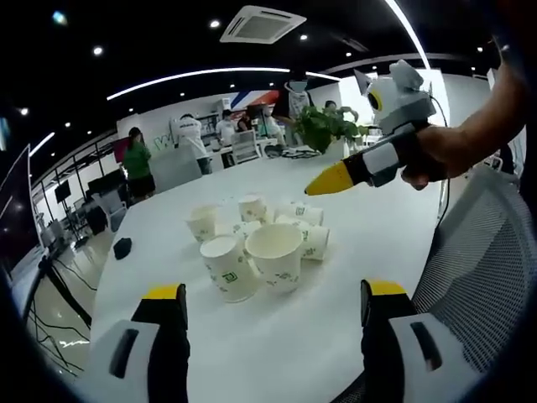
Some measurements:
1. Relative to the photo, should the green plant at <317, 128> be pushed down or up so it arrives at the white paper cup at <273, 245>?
down
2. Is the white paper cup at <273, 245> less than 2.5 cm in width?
No.
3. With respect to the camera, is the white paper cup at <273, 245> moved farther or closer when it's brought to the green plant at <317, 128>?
farther
